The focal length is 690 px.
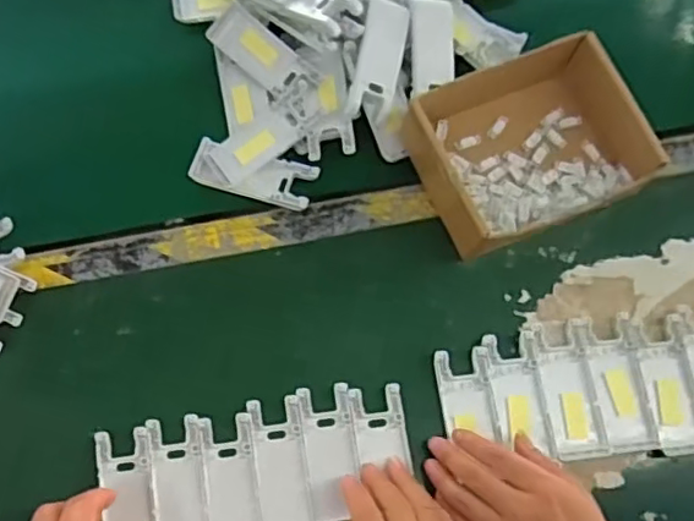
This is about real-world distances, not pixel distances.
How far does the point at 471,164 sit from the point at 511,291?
0.377 feet

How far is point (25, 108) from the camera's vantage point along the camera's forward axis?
2.210 feet

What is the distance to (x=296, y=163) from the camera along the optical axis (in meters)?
0.60

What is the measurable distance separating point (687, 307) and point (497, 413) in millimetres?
176

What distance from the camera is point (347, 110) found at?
608 mm

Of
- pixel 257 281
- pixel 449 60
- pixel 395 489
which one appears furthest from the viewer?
pixel 449 60

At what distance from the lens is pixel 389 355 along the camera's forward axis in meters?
0.55

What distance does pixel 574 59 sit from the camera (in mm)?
627

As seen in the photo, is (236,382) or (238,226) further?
(238,226)

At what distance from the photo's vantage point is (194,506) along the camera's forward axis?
19.32 inches

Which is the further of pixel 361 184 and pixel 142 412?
pixel 361 184

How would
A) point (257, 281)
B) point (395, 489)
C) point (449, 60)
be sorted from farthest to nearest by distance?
1. point (449, 60)
2. point (257, 281)
3. point (395, 489)

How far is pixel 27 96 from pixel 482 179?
0.44 m

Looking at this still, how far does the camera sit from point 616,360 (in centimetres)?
56.7

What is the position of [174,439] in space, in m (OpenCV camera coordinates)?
(-0.131, 0.136, 0.507)

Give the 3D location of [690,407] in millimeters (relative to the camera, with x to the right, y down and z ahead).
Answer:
(264, 116, 562)

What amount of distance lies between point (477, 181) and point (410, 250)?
0.275ft

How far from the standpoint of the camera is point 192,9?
2.126 feet

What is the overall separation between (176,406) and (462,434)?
214mm

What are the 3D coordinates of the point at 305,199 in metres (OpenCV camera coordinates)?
(-0.036, -0.049, 0.587)

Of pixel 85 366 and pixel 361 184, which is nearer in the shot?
pixel 85 366

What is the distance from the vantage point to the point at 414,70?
627 mm

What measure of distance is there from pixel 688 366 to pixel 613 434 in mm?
87
